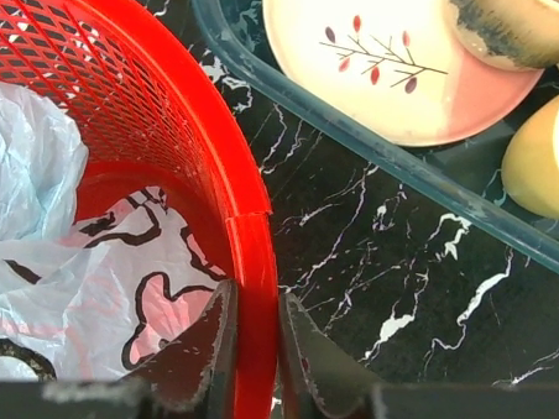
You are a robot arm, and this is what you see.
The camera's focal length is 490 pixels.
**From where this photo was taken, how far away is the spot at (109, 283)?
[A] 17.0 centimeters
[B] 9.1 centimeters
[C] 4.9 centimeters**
[A]

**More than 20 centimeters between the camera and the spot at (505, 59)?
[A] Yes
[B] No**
[A]

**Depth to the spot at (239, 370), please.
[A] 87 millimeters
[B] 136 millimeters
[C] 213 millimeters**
[B]

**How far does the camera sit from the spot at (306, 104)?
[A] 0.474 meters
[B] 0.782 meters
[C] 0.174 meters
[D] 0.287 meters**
[D]

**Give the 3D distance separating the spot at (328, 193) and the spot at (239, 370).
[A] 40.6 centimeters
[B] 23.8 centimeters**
[B]

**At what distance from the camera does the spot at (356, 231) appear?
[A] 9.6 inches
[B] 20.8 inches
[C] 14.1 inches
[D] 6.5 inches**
[C]

